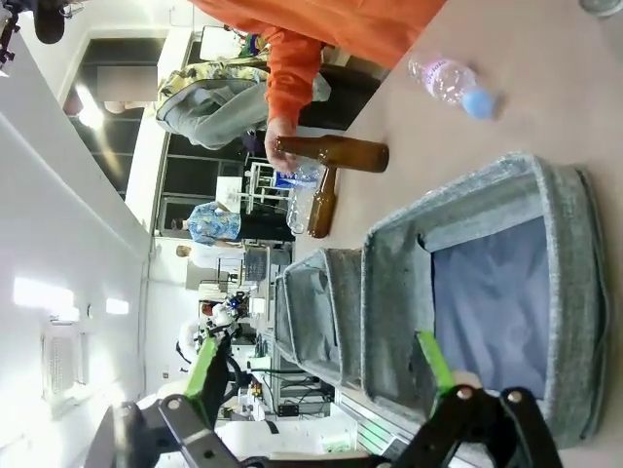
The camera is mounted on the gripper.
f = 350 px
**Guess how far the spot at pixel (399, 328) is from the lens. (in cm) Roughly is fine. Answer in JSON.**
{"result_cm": 44}

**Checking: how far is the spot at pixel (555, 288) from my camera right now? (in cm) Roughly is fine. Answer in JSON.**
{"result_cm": 17}

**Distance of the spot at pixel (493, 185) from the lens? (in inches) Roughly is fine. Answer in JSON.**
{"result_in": 10}

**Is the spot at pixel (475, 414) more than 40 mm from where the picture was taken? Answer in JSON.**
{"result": true}

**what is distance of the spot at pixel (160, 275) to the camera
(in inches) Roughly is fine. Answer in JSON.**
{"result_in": 204}

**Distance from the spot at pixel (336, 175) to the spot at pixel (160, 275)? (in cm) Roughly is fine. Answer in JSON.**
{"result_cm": 504}

